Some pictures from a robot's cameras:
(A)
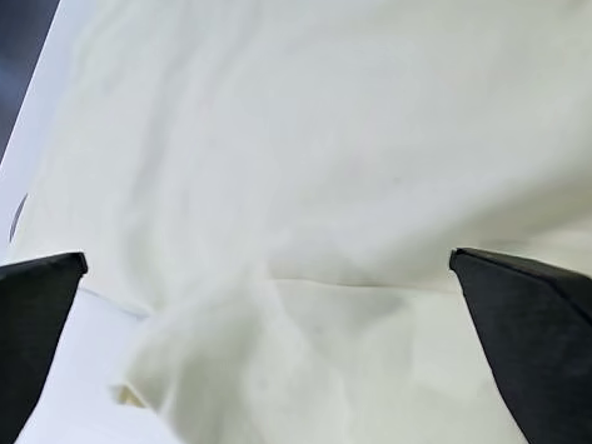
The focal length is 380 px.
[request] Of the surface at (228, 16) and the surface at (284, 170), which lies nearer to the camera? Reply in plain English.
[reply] It's the surface at (284, 170).
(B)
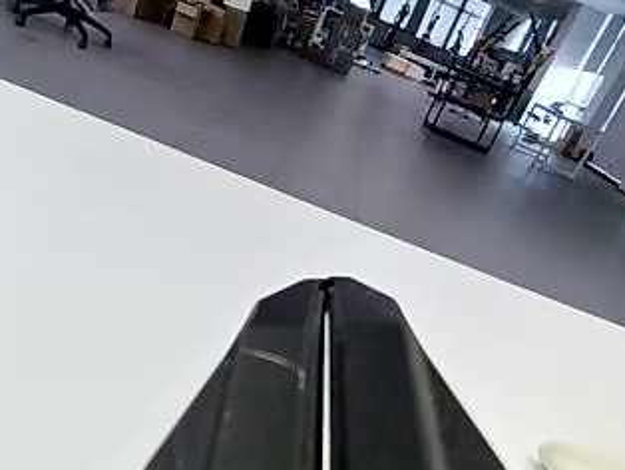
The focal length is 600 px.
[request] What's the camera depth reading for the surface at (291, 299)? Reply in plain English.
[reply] Maybe 3.2 inches.
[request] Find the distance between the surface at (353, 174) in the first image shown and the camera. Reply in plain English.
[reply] Maybe 6.2 inches.
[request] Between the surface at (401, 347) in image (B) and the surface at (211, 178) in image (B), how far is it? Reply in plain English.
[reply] ~15.1 inches
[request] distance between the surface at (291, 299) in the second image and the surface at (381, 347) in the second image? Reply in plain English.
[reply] The distance is about 0.6 inches.
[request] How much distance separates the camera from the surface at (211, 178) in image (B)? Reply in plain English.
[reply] 17.3 inches, roughly.
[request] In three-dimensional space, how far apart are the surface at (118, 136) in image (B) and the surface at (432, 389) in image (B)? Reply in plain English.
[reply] It's about 16.4 inches.
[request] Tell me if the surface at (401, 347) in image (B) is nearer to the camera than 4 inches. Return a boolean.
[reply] True
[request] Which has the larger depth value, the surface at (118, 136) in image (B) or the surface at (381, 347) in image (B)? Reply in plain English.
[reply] The surface at (118, 136) in image (B) lies farther out.
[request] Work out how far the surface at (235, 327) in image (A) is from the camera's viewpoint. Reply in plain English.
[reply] Close to 6.4 inches.
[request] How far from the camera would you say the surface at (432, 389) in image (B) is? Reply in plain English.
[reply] The camera is 2.6 inches from the surface at (432, 389) in image (B).
